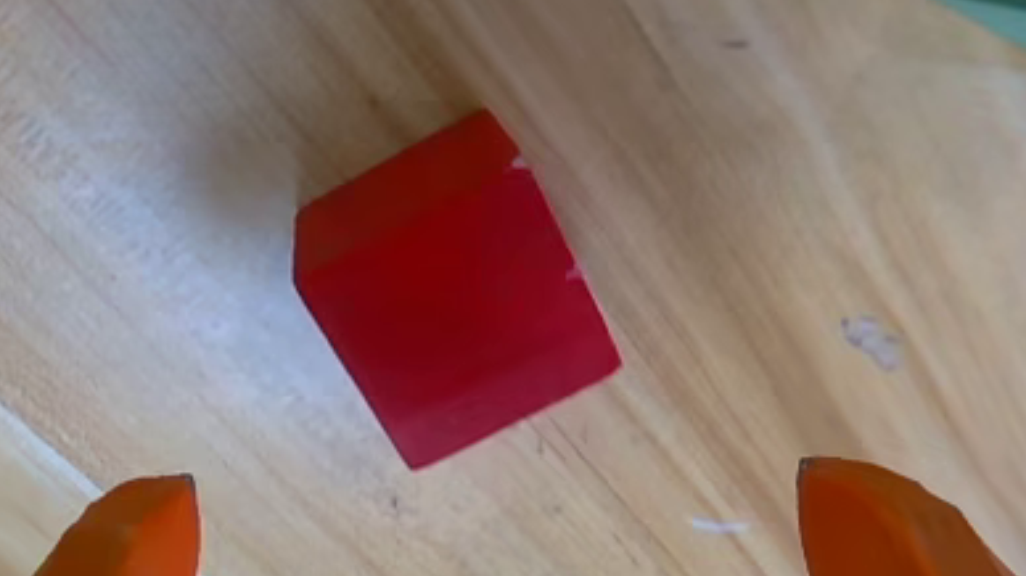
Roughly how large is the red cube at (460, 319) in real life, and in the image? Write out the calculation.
Real span ≈ 5.1 cm
Edge pixels: (380, 166), (514, 421)
Apparent span = √((514 − 380)² + (421 − 166)²) = 288 px
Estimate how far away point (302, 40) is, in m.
0.179
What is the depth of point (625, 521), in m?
0.237
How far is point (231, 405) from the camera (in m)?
0.212
